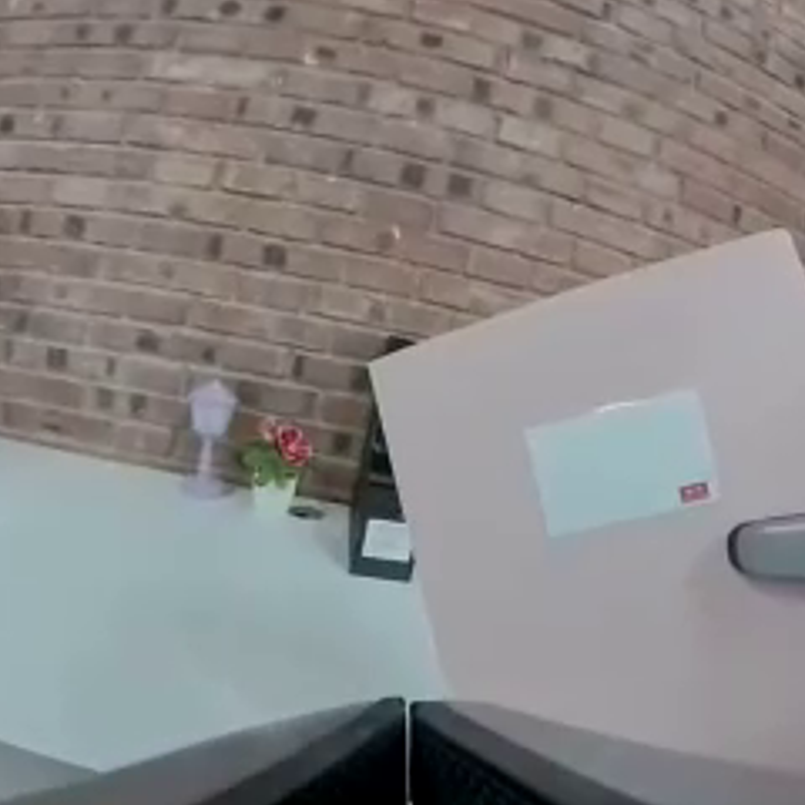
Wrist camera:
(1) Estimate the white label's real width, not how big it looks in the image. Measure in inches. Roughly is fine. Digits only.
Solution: 2
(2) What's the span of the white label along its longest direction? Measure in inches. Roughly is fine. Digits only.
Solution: 4
